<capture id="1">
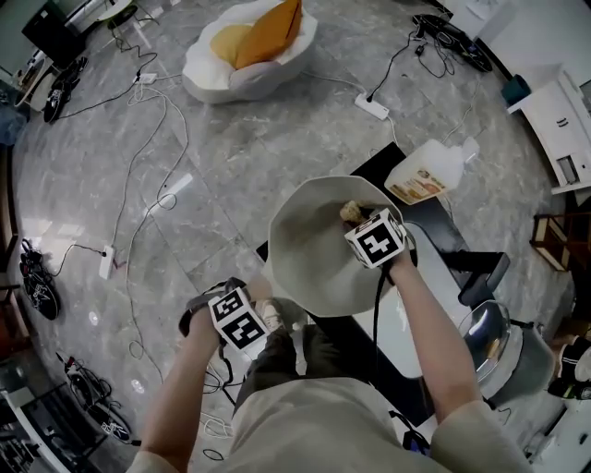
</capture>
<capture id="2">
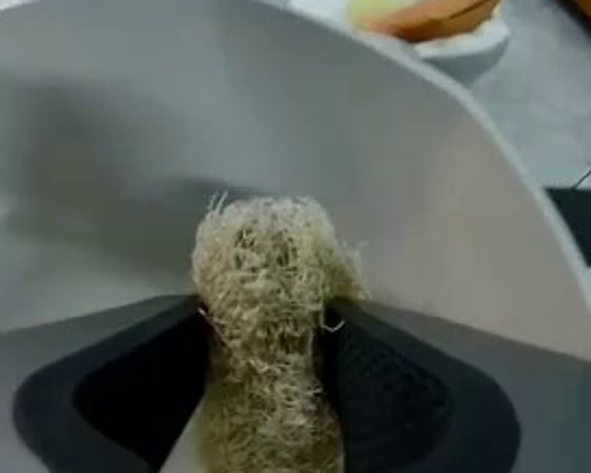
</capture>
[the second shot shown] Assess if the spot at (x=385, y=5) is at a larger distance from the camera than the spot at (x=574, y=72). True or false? false
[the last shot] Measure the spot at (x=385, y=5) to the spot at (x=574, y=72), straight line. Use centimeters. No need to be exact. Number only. 129
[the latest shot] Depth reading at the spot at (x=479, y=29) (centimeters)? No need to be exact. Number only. 84
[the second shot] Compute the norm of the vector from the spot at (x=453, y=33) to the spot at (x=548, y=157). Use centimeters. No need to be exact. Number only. 74
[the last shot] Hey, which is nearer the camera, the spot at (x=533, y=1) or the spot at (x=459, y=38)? spot at (x=459, y=38)
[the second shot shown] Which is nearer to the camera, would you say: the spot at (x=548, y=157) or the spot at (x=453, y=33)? spot at (x=453, y=33)
